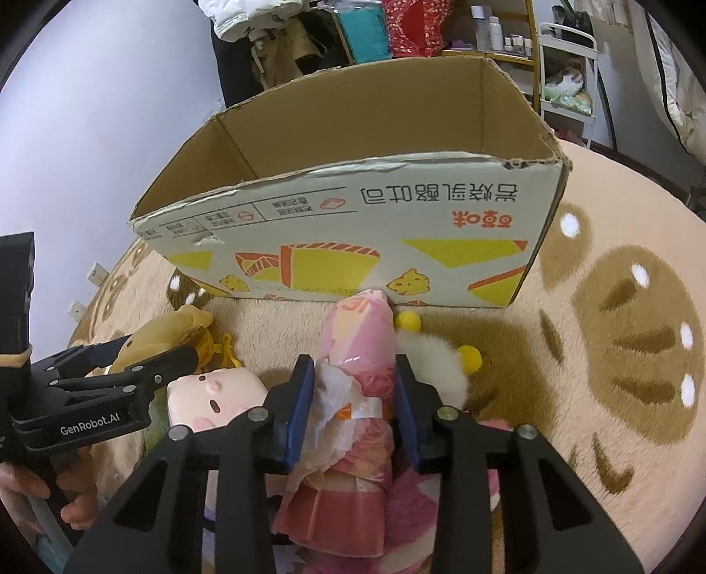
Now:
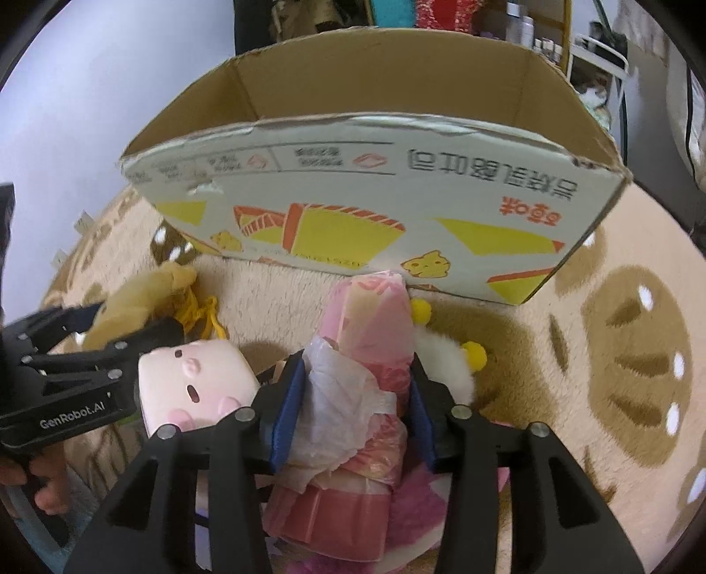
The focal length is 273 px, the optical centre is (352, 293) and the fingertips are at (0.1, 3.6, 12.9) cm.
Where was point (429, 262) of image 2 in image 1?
[410, 280]
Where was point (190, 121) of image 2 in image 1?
[189, 179]
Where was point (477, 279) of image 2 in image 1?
[458, 289]
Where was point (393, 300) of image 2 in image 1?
[373, 316]
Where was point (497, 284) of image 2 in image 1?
[479, 290]
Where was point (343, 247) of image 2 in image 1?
[333, 277]
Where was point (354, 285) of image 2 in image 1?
[339, 308]
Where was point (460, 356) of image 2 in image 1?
[454, 361]
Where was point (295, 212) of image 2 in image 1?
[286, 252]
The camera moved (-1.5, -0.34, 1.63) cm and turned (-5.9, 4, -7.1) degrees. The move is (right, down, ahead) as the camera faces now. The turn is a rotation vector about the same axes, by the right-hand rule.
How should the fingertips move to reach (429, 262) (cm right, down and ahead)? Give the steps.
Match in image 1: (410, 280)
Lens distortion: small
Corrected for the turn = (410, 280) rotated by (5.9, -4, 7.1) degrees = (394, 258)
Shift in x = 394 - 429 = -35 px
Pixels from centre = 394 - 352 = 42 px
Depth = (focal length · move right - pixels from centre · move ahead) / shift = (273 · (-1.5) - 42 · 1.63) / (-35) = (-409.5 - 68.46) / (-35) = -477.96 / (-35) = 13.7 cm
Right of the camera = (x - centre x) · depth / focal length = (429 - 352) · 13.7 / 273 = 3.9 cm
Down from the camera = (y - centre y) · depth / focal length = (262 - 293) · 13.7 / 273 = -1.6 cm
From the fingertips = (right, down, depth) - fingertips = (3.9, -1.6, 13.7) - (0.1, 3.6, 12.9) = (3.8, -5.2, 0.8) cm
If I closed now, would that point be between the fingertips? no
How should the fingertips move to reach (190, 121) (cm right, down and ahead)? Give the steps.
Match in image 1: (189, 179)
Lens distortion: too large to triangulate
Estimated depth ≈ 14.7 cm
Right of the camera ≈ -12.1 cm
Down from the camera ≈ -12.9 cm
From the fingertips = (right, down, depth) - fingertips = (-12.1, -12.9, 14.7) - (0.1, 3.6, 12.9) = (-12.2, -16.5, 1.8) cm
If I closed now, would that point be between the fingertips? no
